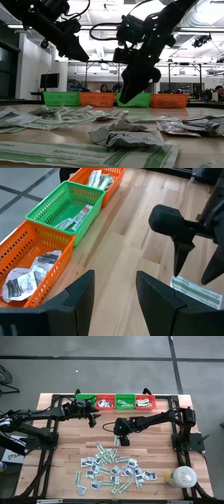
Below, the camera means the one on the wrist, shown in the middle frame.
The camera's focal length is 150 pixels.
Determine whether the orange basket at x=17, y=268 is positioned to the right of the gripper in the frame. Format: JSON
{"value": false}
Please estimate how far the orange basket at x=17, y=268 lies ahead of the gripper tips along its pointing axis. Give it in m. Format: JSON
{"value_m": 0.156}
